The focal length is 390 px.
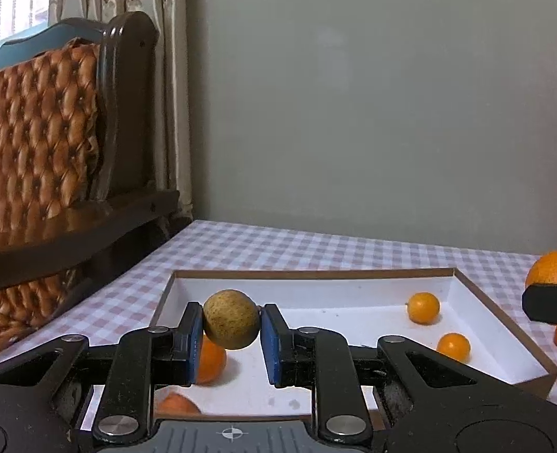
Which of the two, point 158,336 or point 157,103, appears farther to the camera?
point 157,103

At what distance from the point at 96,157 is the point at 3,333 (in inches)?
14.22

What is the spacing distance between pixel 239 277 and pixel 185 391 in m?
0.149

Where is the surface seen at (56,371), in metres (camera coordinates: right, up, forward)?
(-0.048, -0.033, 0.071)

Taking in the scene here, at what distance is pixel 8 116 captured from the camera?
1.998ft

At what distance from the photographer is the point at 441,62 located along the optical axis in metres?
0.570

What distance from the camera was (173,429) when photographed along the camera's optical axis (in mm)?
59

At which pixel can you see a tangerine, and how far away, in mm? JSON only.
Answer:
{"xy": [211, 362], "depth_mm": 286}

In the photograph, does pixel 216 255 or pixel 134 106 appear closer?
pixel 216 255

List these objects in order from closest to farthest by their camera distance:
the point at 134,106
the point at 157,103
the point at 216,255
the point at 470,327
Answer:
the point at 470,327
the point at 216,255
the point at 134,106
the point at 157,103

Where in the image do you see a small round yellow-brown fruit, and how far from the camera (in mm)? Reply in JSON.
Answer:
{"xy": [231, 319], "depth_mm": 132}

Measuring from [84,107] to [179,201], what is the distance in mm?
249

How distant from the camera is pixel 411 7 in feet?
1.822

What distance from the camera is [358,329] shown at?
38.2 centimetres

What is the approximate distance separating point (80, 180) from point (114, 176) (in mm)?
57

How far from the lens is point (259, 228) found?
681 millimetres

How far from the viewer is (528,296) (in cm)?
16.0

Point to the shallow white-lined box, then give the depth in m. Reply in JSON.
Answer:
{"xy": [508, 329], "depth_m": 0.310}

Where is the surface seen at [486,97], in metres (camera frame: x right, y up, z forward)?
(0.358, 0.212, 0.564)

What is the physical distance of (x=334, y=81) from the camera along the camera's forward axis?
2.070 ft
